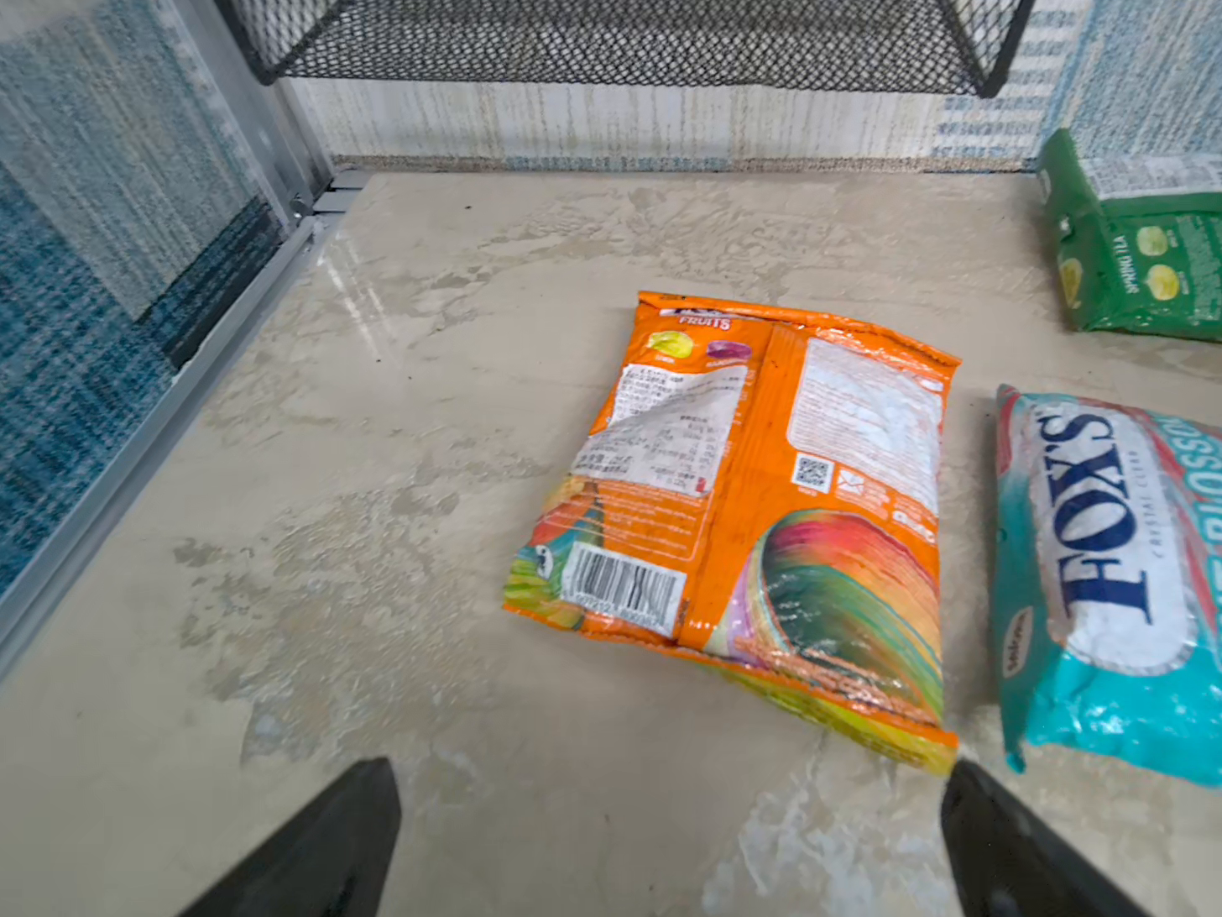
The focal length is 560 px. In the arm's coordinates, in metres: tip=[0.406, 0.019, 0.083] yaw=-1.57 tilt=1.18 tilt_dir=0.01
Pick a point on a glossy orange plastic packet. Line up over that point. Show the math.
Glossy orange plastic packet: at (731, 542)
Where the gripper would land: (663, 865)
Gap right in the picture ≈ 0.020 m
Gap up in the picture ≈ 0.071 m
Picture right, in the arm's axes = (cos(yaw), sin(yaw)) = (cos(-1.57), sin(-1.57)) = (0.001, -1.000)
Picture up, in the arm's axes = (-sin(yaw), cos(yaw)) = (1.000, 0.001)
Move = gap right × picture right + gap up × picture up = 0.020 × (0.001, -1.000) + 0.071 × (1.000, 0.001) = (0.071, -0.020) m
New position = tip + move = (0.406, 0.019) + (0.071, -0.020) = (0.477, -0.001) m
Length of the move = √(0.071² + (-0.020)²) = 0.074 m
Lined up before the move (within 0.02 m)? 0.074 ≥ 0.02, so no
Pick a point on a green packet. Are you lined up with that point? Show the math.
Green packet: at (1207, 248)
Where the gripper would land: (663, 865)
Gap right in the picture ≈ 0.245 m
Gap up in the picture ≈ 0.209 m
Picture right, in the arm's axes = (cos(yaw), sin(yaw)) = (cos(-1.57), sin(-1.57)) = (0.001, -1.000)
Picture up, in the arm's axes = (-sin(yaw), cos(yaw)) = (1.000, 0.001)
Move = gap right × picture right + gap up × picture up = 0.245 × (0.001, -1.000) + 0.209 × (1.000, 0.001) = (0.209, -0.245) m
New position = tip + move = (0.406, 0.019) + (0.209, -0.245) = (0.615, -0.226) m
Length of the move = √(0.209² + (-0.245)²) = 0.322 m
Lined up (within 0.02 m)? 0.322 ≥ 0.02, so no
